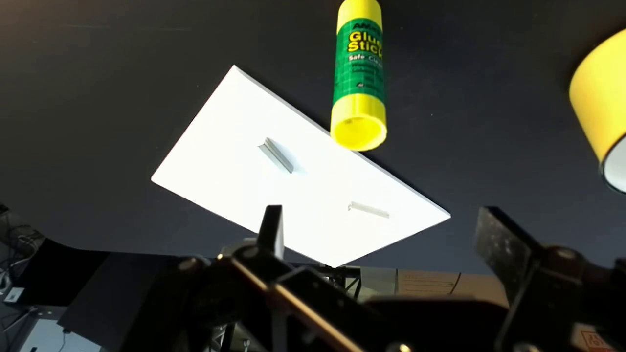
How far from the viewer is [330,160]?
0.37 m

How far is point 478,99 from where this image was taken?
30.0 cm

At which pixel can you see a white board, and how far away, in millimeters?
(220,147), 377 millimeters

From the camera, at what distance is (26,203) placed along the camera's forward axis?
1.700ft

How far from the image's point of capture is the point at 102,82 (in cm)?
33.1

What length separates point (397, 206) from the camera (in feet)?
1.38

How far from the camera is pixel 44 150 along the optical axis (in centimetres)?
42.0

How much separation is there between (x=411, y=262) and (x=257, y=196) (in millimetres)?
252

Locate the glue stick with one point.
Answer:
[359, 64]

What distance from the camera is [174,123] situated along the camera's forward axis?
0.36m

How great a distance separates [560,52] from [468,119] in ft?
0.27

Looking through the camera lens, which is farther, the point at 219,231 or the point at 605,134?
the point at 219,231

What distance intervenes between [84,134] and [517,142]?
0.44 metres

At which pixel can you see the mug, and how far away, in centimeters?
[603, 93], 23.4 centimeters

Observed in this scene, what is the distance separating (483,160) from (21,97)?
46.2cm

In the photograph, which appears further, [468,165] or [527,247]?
[468,165]

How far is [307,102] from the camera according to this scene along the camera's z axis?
1.061ft

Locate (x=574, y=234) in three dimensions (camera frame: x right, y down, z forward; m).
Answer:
(0.312, 0.068, 0.433)

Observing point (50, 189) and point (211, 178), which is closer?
point (211, 178)

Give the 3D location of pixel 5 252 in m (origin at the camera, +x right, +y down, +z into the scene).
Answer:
(-1.805, 0.434, 2.098)
